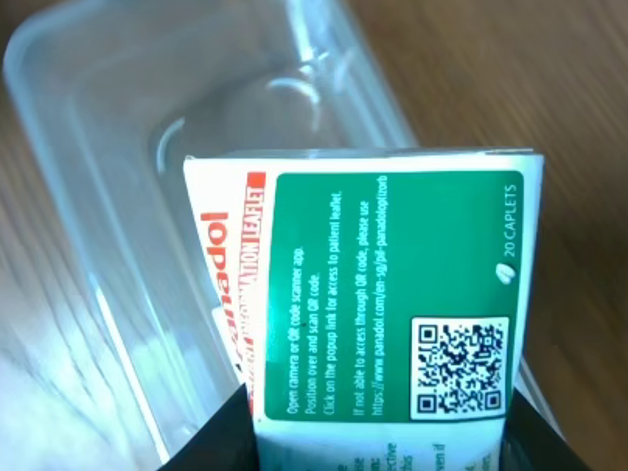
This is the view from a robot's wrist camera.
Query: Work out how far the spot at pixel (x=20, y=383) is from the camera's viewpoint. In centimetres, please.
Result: It's about 29.8 cm away.
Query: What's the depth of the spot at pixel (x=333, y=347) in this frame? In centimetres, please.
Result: Maybe 7.2 cm.
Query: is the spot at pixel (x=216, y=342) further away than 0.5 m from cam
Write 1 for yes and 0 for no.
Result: 0
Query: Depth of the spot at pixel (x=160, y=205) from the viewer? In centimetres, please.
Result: Estimated at 30.3 cm.
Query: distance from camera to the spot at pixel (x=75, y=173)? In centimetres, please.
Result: 31.1 cm or so.
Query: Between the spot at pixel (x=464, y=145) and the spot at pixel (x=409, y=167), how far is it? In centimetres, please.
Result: I get 23.8 cm.
